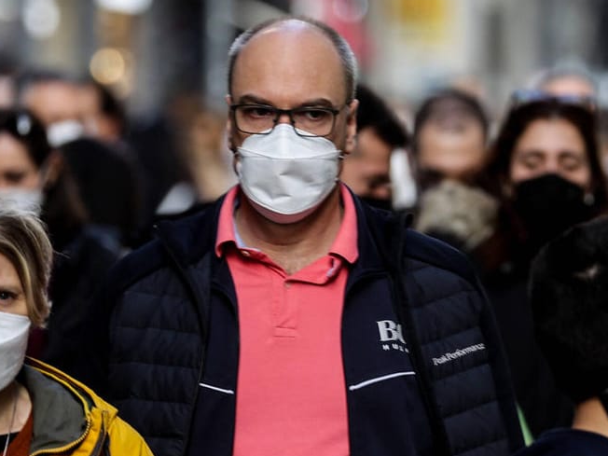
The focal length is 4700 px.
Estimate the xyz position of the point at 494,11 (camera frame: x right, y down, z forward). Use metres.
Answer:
(2.86, -3.24, 70.54)

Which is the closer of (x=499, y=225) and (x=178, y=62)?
(x=499, y=225)

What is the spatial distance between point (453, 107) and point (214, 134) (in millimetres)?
15024

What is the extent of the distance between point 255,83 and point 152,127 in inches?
958

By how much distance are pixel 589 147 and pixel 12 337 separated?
20.4 ft

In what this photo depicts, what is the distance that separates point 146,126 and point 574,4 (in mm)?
39803

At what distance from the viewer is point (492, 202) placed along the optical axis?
14.6 m

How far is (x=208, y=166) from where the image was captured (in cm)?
3153

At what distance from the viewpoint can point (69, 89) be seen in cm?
2227

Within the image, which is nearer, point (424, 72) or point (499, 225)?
point (499, 225)

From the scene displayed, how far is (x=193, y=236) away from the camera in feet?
32.1

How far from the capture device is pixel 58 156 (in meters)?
15.1

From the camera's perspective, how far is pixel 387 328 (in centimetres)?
957

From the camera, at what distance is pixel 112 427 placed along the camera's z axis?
28.4ft

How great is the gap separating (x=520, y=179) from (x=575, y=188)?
32 cm

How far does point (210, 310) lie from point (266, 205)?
244mm

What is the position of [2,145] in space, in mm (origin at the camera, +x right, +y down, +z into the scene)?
(-965, -262, 15058)

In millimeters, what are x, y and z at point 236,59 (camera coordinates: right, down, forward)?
(-141, -353, 9851)

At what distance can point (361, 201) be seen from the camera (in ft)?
32.5

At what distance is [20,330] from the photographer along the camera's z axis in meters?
8.53
